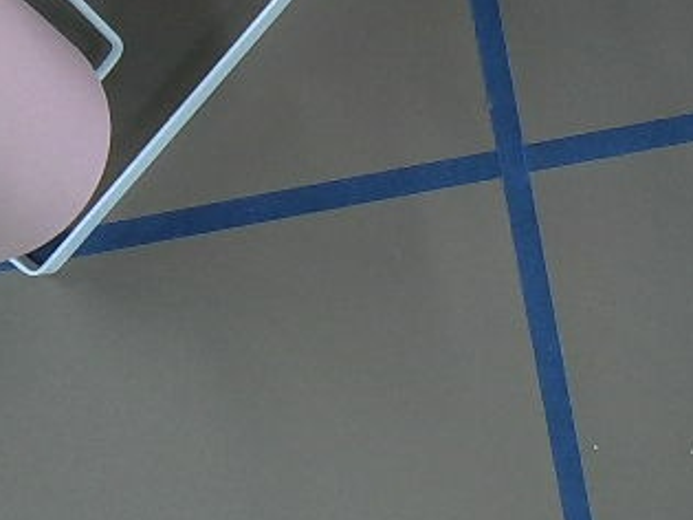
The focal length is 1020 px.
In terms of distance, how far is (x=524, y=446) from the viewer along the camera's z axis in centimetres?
36.3

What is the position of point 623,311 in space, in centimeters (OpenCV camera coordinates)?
(9.9, 1.8, 35.9)

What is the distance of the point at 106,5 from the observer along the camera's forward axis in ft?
1.22

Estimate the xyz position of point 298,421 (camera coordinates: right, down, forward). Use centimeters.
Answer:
(-1.7, 5.8, 36.9)

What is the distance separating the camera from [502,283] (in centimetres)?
36.3

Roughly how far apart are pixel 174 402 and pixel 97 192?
79 mm

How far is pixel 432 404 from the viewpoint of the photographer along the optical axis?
365mm

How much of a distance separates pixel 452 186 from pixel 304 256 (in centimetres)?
5.8

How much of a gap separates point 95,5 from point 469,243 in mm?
156

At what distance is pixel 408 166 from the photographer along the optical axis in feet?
1.20

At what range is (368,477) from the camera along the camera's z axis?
36.7 centimetres

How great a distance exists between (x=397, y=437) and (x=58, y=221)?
14.1 centimetres

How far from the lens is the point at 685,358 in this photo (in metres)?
0.36

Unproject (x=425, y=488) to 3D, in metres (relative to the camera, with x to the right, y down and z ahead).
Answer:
(0.028, 0.082, 0.366)

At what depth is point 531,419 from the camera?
1.189ft

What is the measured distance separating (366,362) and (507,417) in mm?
54

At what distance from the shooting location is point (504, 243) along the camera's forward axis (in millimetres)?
363

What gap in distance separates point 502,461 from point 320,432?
2.62 inches
